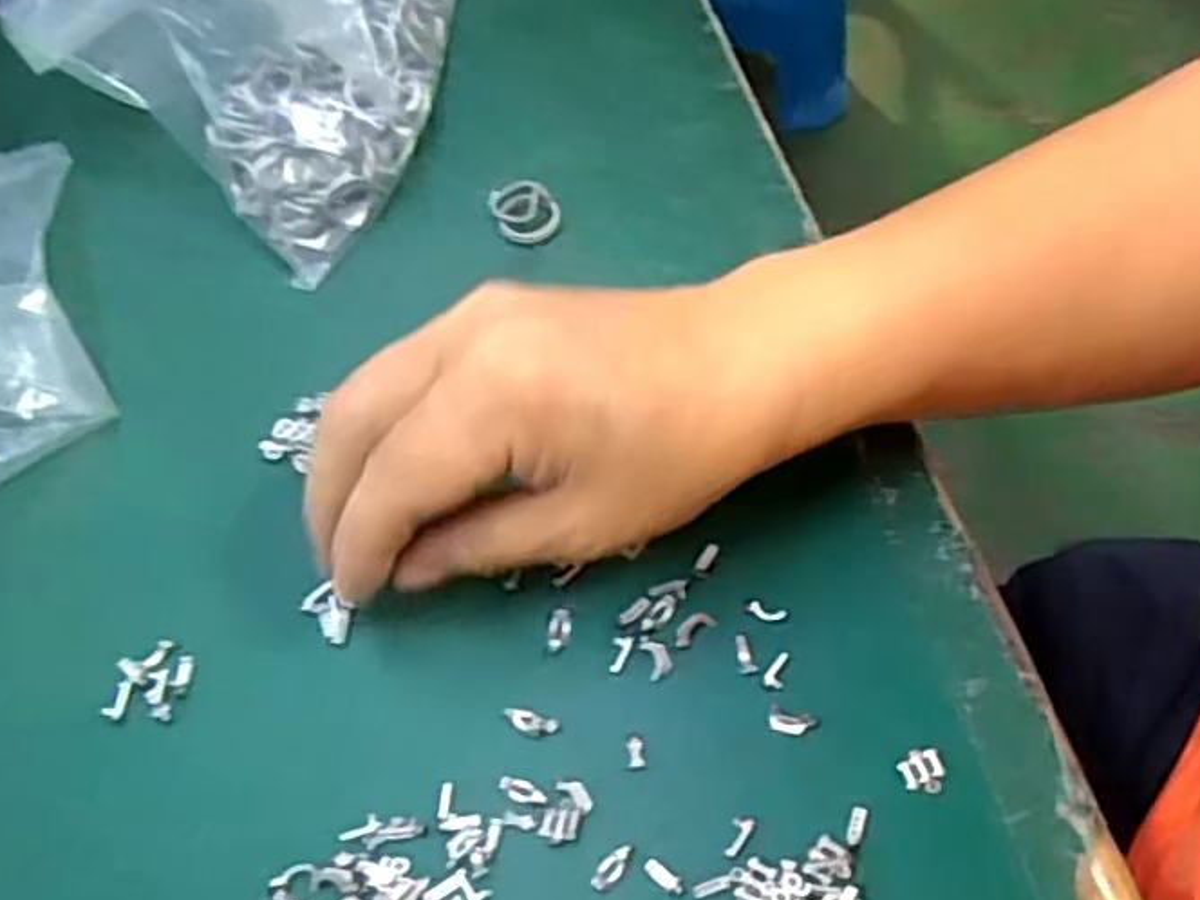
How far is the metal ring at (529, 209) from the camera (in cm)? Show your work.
Edges: (489, 212), (561, 212)
Real span ≈ 2.5 cm
Apparent span = 561 − 489 = 72 px
Focal length ≈ 1060 px
Distance from the camera = focal length × real span ÷ apparent span = 1060 × 2.5 ÷ 72 = 36.8 cm
